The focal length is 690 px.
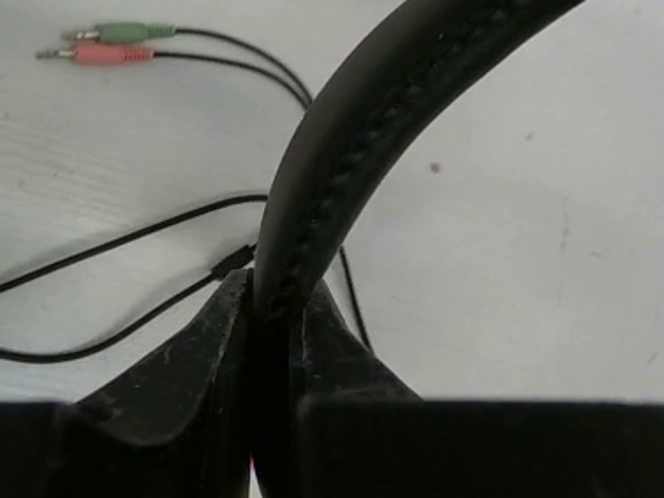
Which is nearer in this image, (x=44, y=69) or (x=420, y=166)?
(x=44, y=69)

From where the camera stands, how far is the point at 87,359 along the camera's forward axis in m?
0.296

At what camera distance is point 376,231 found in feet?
1.198

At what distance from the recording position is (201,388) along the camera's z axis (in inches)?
3.31

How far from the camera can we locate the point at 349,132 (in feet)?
0.346

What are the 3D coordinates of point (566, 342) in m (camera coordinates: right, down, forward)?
(0.148, 0.059, 0.447)

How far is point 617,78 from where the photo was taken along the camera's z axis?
450mm

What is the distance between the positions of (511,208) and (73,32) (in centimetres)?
26.1

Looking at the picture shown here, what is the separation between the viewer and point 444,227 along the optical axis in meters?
0.389

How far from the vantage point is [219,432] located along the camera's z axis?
80mm

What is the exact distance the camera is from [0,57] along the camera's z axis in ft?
0.872

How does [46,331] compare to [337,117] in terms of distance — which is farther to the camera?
[46,331]

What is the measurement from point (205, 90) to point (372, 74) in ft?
0.724

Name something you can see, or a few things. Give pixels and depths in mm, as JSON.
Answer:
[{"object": "curved headband", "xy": [458, 29], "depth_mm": 100}]

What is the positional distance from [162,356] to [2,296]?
0.211m

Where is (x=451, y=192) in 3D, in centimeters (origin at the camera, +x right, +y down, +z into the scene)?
(6.7, -3.2, 38.9)

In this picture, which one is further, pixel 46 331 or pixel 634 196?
pixel 634 196

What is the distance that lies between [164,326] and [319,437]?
0.290 m
